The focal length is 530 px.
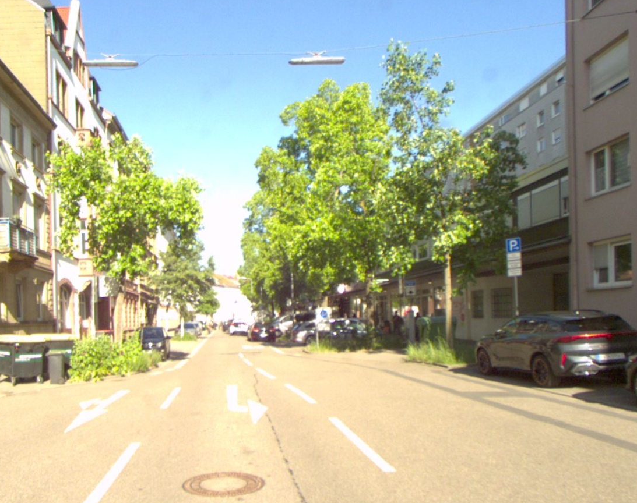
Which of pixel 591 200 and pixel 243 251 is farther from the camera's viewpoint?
pixel 243 251

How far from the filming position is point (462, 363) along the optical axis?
17.4m

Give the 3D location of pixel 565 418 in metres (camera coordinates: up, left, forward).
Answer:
(-2.75, -3.87, 9.18)

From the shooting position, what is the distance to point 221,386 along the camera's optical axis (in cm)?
1295

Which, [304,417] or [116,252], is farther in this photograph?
[116,252]

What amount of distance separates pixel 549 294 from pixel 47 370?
23.5 m

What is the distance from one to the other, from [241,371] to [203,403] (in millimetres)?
6385

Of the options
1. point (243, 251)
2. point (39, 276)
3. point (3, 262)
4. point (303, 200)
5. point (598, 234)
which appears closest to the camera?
point (3, 262)

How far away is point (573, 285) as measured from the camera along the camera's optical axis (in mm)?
18499

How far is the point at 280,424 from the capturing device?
8162 millimetres

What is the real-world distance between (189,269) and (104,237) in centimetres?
2271

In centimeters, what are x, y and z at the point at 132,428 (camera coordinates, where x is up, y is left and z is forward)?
(-281, 300, 781)

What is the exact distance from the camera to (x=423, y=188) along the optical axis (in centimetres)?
2098

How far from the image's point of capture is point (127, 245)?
16865 millimetres

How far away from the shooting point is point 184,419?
861cm

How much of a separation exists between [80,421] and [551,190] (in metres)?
21.0

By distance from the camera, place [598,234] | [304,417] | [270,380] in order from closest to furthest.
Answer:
[304,417], [270,380], [598,234]

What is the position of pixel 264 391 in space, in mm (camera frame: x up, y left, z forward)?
(-3218, 1311, 11883)

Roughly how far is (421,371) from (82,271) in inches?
768

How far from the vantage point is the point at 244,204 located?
65.3 metres

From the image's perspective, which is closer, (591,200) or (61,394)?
(61,394)

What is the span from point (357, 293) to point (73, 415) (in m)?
42.3

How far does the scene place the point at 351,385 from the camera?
1319 centimetres
